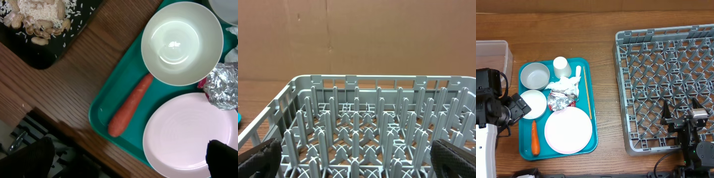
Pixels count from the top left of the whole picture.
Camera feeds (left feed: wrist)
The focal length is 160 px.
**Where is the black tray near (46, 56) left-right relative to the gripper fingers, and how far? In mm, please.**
Approximately 148 millimeters to the left.

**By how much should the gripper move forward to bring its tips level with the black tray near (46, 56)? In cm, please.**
Around 20.6 centimeters forward.

